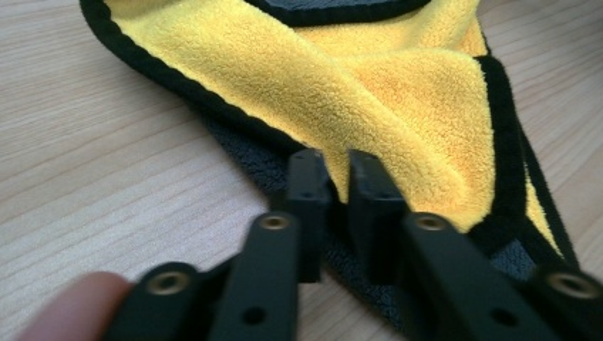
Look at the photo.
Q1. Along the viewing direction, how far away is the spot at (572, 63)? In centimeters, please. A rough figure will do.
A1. ~18 cm

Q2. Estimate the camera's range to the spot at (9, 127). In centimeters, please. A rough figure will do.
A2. ~12 cm

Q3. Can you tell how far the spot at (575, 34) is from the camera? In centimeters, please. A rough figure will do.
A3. ~20 cm

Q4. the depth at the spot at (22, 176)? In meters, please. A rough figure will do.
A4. ~0.11 m

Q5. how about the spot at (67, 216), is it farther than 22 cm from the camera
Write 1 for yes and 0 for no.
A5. 0

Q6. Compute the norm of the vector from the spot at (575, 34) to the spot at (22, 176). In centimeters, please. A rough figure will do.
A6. ~30 cm

